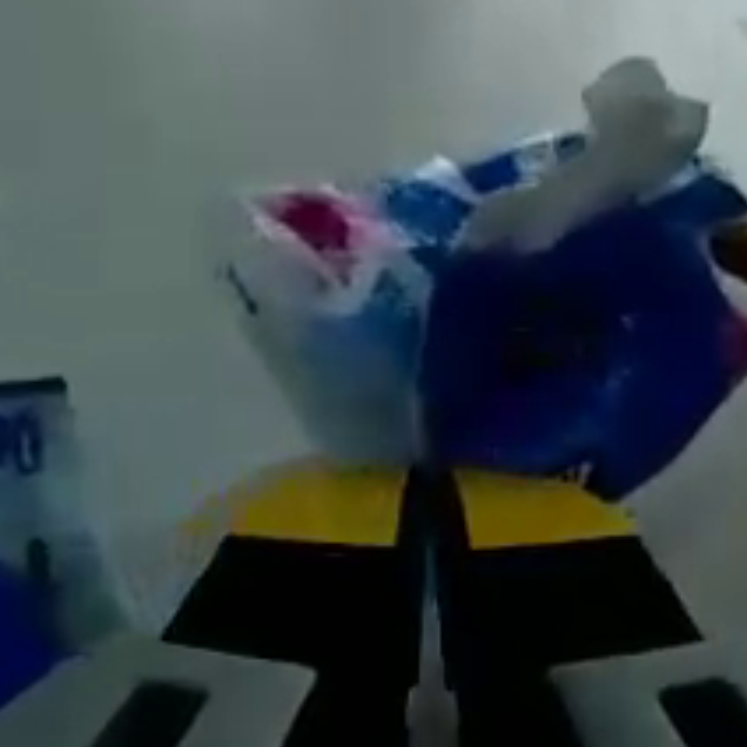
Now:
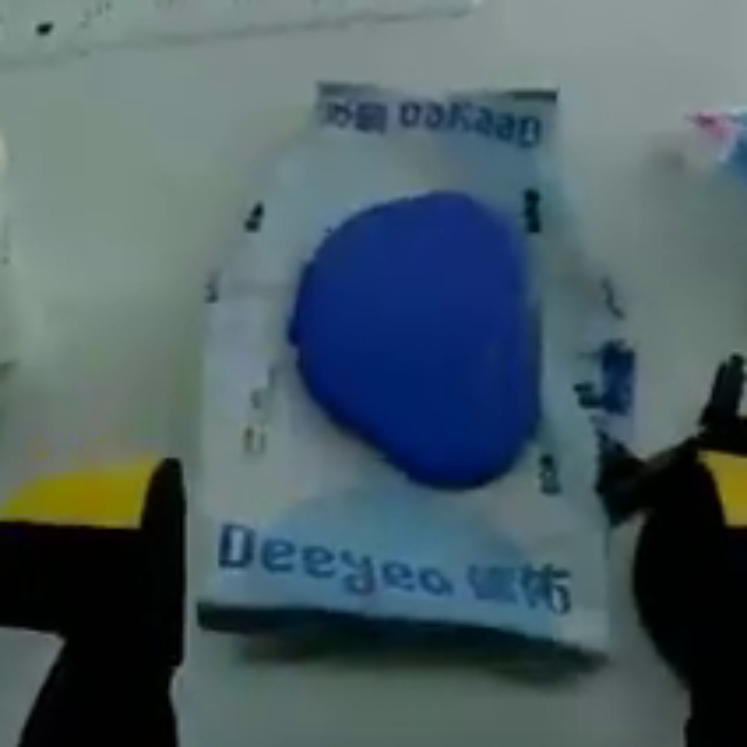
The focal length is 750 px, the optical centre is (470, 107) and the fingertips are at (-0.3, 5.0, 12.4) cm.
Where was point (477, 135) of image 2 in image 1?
out of view
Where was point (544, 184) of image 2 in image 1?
[56, 523]
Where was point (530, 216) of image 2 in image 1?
[41, 574]
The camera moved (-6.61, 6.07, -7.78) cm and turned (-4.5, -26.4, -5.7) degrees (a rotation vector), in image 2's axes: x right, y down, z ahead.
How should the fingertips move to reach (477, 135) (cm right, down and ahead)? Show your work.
Match in image 1: out of view, so can't triangulate
Estimated depth ≈ 28.4 cm
Right of the camera = (x - centre x) * depth / focal length = (477 - 470) * 28.4 / 750 = 0.3 cm
Down from the camera = (y - centre y) * depth / focal length = (135 - 107) * 28.4 / 750 = 1.1 cm
Offset = (right, down, depth) - fingertips = (0.3, 1.1, 28.4) - (-0.3, 5.0, 12.4) = (0.6, -3.9, 16.0) cm
Between the fingers? no
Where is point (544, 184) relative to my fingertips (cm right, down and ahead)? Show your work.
Match in image 1: (56, 523)
Lens distortion: too large to triangulate
Estimated depth ≈ 27.2 cm
Right of the camera = (x - centre x) * depth / focal length = (544 - 470) * 27.2 / 750 = 2.7 cm
Down from the camera = (y - centre y) * depth / focal length = (184 - 107) * 27.2 / 750 = 2.8 cm
Offset = (right, down, depth) - fingertips = (2.7, 2.8, 27.2) - (-0.3, 5.0, 12.4) = (3.0, -2.2, 14.8) cm
Between the fingers? no
